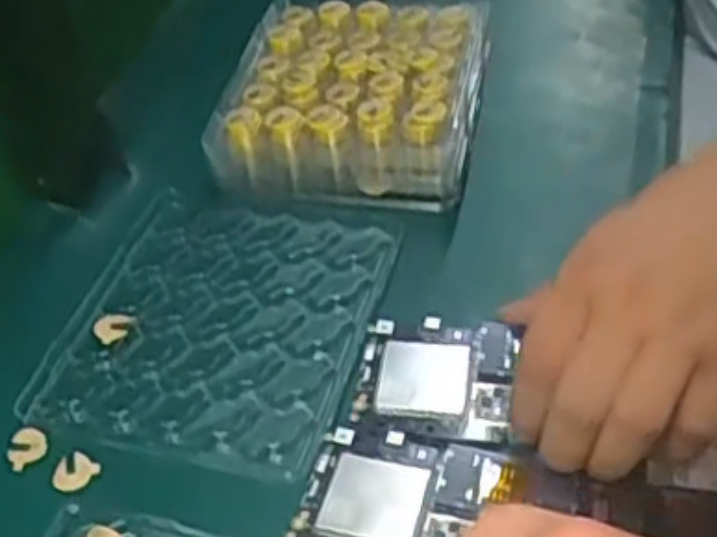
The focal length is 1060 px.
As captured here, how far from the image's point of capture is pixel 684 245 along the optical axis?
0.426 m

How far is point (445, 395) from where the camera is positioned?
1.587 ft

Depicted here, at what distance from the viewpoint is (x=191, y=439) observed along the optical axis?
0.482m

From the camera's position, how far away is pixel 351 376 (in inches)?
19.59

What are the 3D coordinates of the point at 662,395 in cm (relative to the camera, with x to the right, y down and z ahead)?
(11.4, 4.7, 39.9)

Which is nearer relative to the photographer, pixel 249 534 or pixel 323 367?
pixel 249 534

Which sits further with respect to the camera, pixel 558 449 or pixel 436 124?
pixel 436 124

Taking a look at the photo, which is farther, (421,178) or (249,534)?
(421,178)

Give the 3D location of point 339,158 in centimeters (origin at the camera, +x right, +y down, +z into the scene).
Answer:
(-1.0, -6.1, 58.3)

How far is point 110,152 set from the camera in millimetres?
602

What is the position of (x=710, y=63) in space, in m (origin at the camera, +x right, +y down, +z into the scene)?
(0.292, -0.170, 0.881)

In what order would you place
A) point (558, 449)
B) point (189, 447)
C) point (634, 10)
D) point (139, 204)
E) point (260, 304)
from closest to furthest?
1. point (558, 449)
2. point (189, 447)
3. point (260, 304)
4. point (139, 204)
5. point (634, 10)

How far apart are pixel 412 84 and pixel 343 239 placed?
100 mm

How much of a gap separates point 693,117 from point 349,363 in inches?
20.07

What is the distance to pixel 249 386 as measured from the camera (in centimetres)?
49.9

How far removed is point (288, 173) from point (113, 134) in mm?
103

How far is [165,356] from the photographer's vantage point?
0.516 m

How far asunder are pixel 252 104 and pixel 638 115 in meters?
0.236

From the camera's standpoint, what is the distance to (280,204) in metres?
0.592

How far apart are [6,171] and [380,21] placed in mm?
244

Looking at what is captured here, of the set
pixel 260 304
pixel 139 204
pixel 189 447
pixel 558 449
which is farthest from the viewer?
pixel 139 204

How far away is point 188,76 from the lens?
103.1 cm

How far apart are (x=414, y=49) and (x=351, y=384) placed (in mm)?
232
